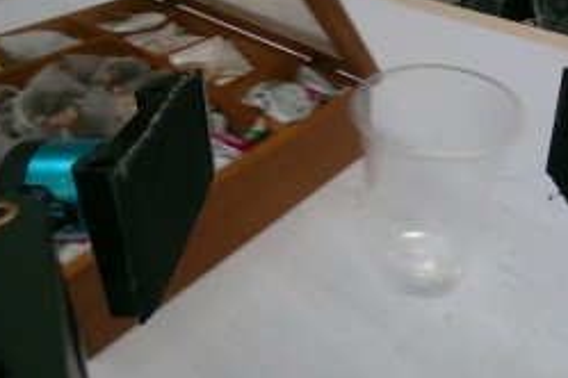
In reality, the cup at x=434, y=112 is 5.3 centimeters wide.
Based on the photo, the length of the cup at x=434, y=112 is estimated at 10.7 centimeters.
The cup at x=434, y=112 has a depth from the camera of 24.1 centimeters.
